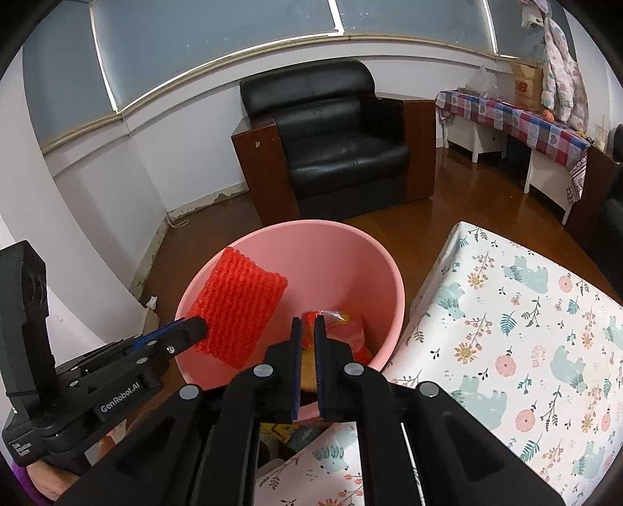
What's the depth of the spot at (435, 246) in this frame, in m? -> 0.905 m
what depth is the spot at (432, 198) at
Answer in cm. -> 115.5 cm
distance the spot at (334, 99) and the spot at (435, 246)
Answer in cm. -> 100.0 cm
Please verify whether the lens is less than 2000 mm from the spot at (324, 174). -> yep
